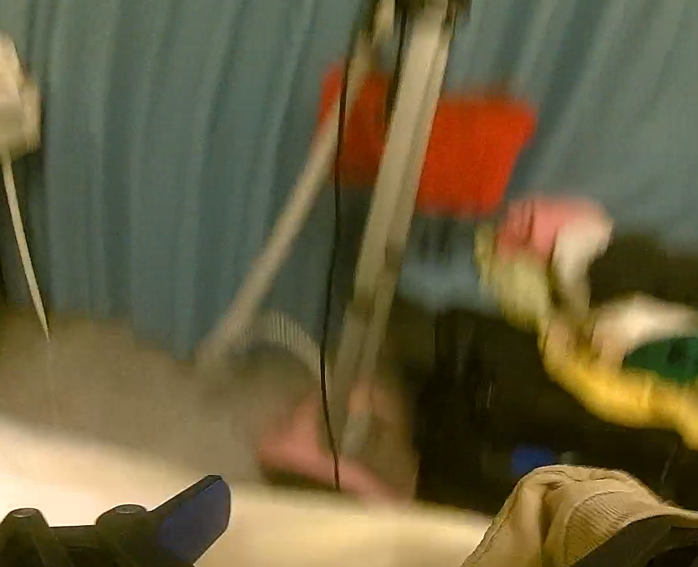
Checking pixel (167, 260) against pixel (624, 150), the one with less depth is pixel (624, 150).
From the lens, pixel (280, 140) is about 113.3 cm away.
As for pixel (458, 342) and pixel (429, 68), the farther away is pixel (458, 342).
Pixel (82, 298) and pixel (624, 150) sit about 159.8 cm from each other.
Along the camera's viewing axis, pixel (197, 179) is 118.8 cm out.
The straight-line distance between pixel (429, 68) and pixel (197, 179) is 80.1 cm.
